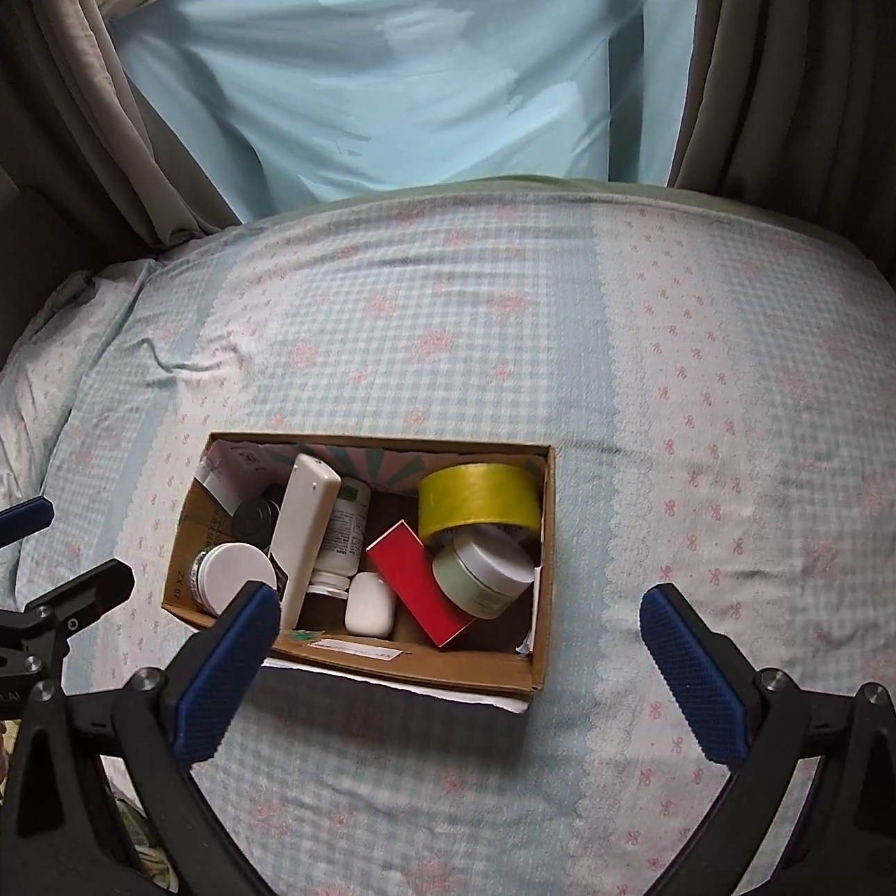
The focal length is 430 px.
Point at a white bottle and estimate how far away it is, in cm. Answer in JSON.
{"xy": [345, 530], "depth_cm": 36.4}
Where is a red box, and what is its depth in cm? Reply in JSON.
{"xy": [418, 583], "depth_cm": 32.7}
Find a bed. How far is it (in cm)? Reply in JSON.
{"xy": [735, 407], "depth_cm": 38.9}
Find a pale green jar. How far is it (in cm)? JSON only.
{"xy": [484, 564], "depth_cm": 29.1}
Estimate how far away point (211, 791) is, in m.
0.283
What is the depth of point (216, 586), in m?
0.297
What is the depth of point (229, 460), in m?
0.384
